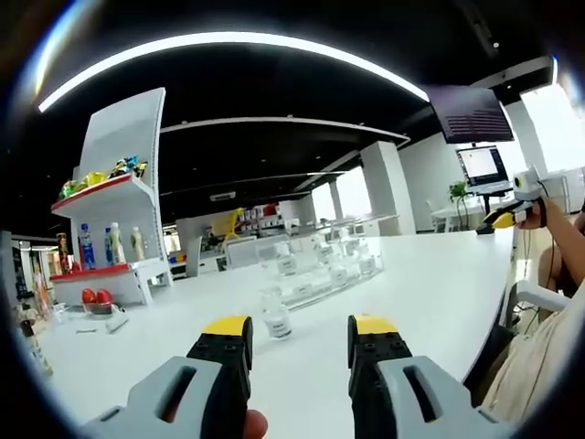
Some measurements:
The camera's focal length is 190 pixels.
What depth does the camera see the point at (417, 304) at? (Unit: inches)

Its depth is about 11.3 in.

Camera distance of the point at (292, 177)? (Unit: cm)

Maybe 574.6 cm.

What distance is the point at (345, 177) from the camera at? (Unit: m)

About 5.694 m.

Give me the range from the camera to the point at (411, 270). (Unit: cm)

Its depth is about 46.6 cm.

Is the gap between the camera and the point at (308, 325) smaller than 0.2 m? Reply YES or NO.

NO

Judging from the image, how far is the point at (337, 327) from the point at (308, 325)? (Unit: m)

The distance is about 0.060 m.

